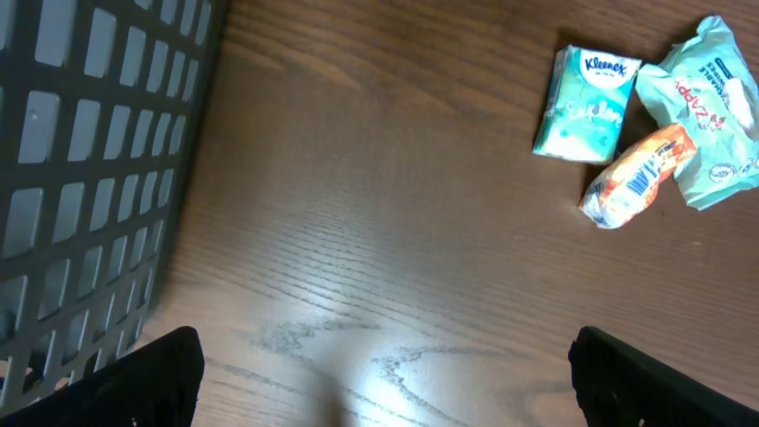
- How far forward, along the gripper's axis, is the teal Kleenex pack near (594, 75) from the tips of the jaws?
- 201 millimeters.
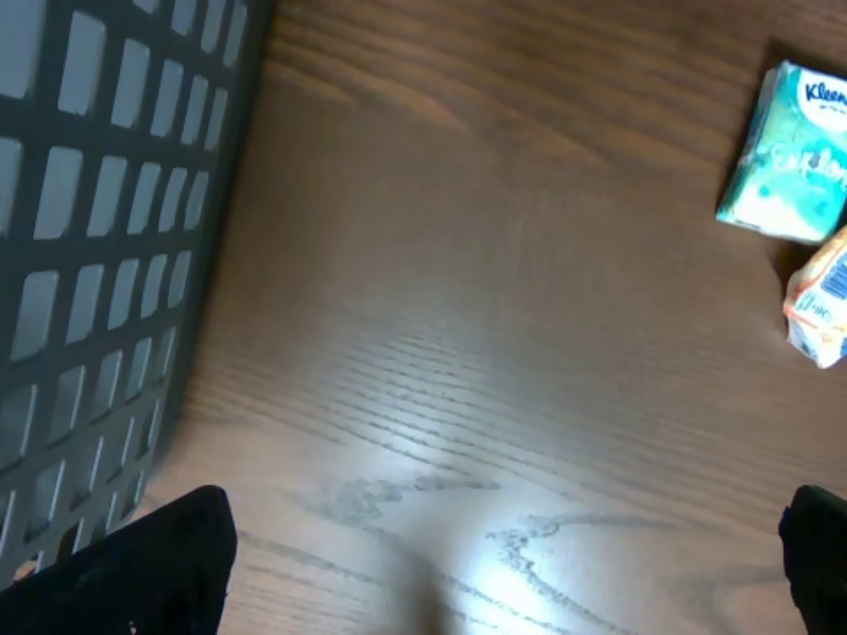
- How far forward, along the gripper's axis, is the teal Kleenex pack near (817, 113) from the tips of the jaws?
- 201 millimeters.
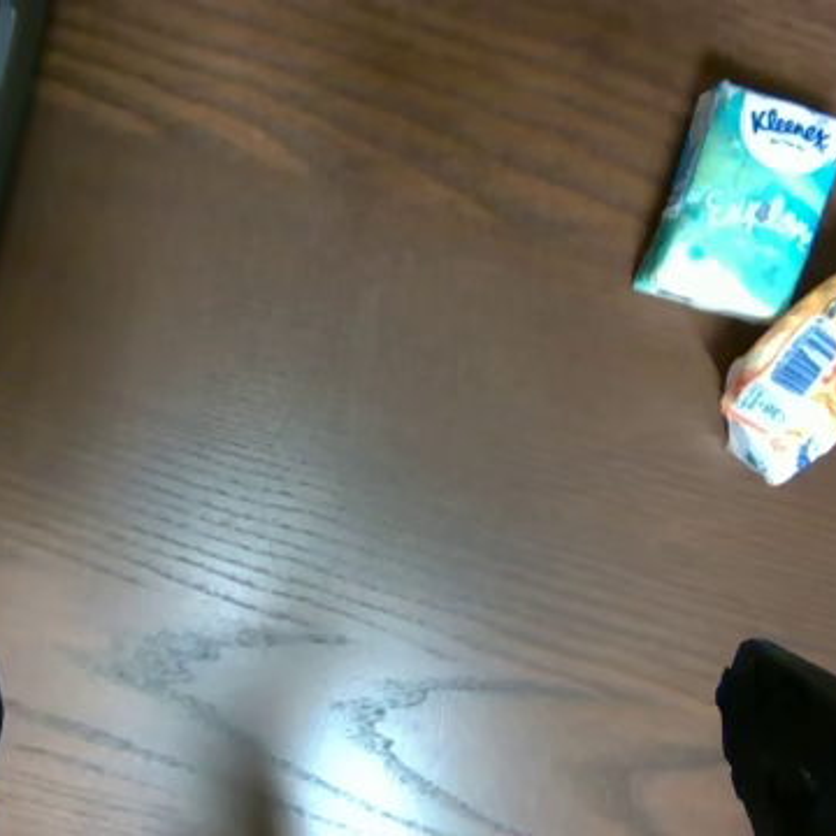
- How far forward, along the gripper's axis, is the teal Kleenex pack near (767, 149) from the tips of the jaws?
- 203 millimeters.
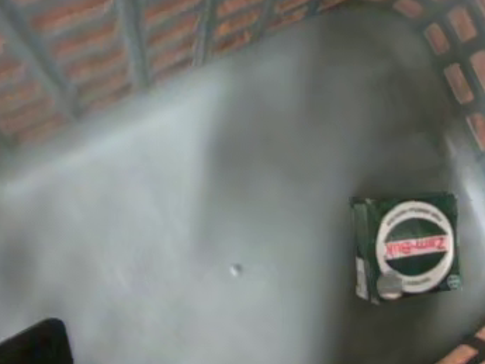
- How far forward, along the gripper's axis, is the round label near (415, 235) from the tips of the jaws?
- 167 millimeters.
